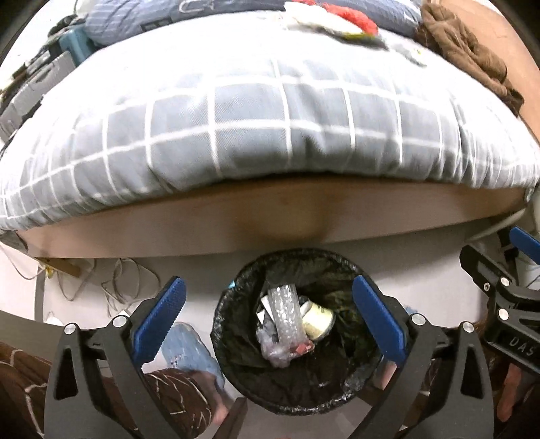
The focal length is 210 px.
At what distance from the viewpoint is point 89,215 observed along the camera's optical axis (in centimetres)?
18.9

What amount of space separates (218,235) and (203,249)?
60mm

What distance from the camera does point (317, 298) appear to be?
44.5 centimetres

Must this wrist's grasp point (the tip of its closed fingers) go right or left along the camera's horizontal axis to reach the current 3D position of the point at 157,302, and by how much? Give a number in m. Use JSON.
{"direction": "left", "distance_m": 0.050}

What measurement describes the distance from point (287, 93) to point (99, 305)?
2.723 feet

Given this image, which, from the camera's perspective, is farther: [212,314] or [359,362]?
[212,314]

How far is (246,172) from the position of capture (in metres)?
0.145

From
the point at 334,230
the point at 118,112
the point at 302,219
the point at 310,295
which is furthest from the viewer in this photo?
the point at 310,295

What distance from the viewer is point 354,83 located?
122mm

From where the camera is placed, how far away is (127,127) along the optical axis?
0.119 m

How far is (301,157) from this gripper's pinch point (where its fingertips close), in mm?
84

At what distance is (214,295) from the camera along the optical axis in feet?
1.804

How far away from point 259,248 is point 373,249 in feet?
1.389

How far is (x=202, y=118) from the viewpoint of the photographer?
0.119 meters

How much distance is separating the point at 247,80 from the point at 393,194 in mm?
205

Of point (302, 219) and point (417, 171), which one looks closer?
point (417, 171)

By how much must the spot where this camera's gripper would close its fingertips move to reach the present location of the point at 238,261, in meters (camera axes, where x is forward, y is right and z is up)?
(0.463, -0.086, -0.080)

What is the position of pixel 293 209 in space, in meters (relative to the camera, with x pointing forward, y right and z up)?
(0.234, 0.029, 0.014)

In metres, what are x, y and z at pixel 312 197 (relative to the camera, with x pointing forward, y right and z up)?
(0.213, 0.046, 0.026)

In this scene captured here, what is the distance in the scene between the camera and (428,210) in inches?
10.76

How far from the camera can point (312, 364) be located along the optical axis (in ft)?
1.204

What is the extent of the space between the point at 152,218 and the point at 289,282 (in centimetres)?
29.2

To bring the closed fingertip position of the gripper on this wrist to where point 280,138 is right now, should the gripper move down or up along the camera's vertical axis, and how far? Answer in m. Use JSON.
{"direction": "up", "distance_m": 0.089}

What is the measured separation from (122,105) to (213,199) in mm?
126

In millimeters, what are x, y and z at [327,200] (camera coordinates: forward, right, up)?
(222, 66, 23)

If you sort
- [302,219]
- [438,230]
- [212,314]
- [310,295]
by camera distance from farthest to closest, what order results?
1. [438,230]
2. [212,314]
3. [310,295]
4. [302,219]

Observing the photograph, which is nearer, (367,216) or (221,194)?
(221,194)
